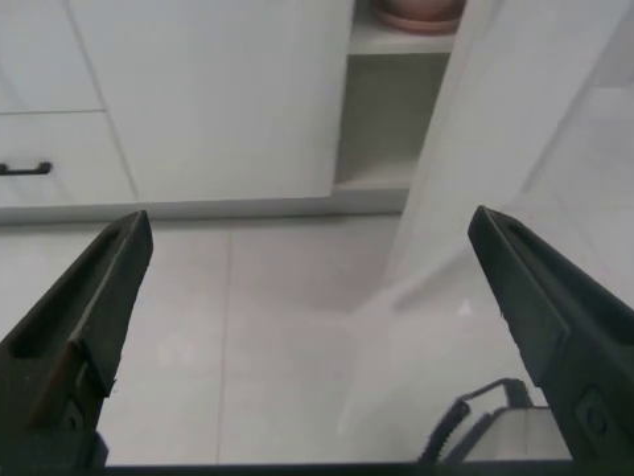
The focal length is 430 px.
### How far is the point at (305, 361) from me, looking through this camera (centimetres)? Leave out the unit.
77.0

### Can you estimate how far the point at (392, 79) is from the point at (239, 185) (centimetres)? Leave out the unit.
54.0

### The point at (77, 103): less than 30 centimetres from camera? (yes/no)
no

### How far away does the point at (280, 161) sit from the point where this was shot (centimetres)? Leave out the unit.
80.2

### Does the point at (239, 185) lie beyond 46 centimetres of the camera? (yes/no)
yes

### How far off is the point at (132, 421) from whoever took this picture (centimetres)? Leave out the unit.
67.9

